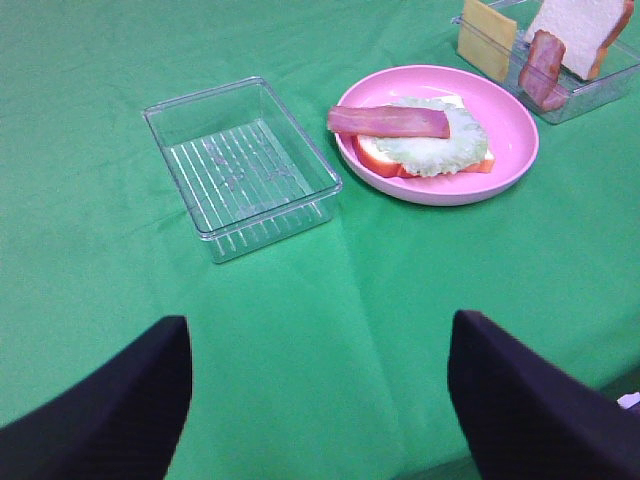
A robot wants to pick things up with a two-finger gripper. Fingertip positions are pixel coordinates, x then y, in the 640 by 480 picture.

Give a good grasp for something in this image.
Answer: [[149, 190], [197, 172]]

